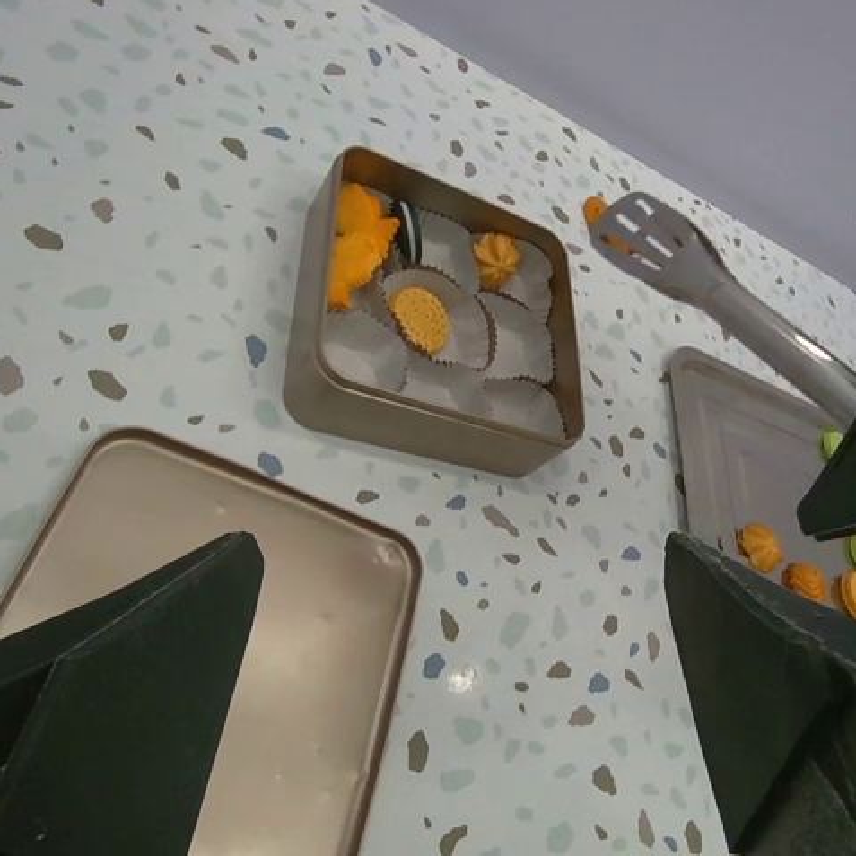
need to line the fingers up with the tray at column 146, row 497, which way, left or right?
left
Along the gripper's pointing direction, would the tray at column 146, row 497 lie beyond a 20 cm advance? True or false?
false
